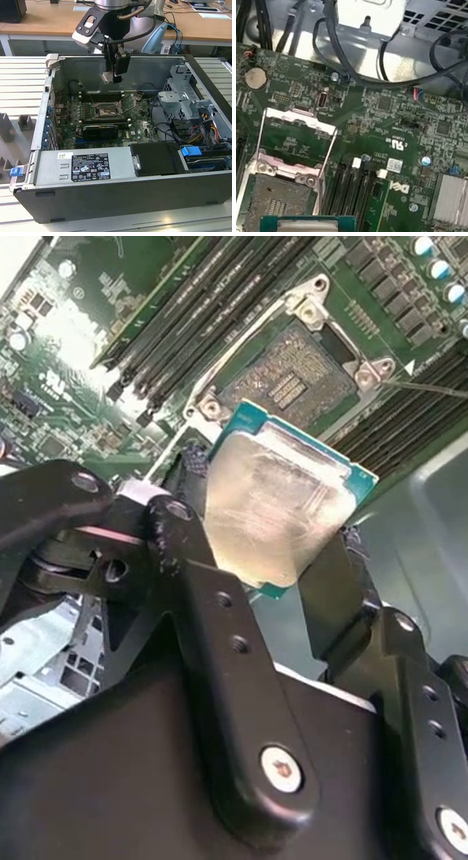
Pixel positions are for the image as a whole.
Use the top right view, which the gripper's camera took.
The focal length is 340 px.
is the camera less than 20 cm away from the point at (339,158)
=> No
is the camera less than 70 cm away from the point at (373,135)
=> Yes
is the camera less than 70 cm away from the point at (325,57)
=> Yes
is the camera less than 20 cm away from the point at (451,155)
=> No
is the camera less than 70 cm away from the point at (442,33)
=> Yes
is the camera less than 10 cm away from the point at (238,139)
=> No
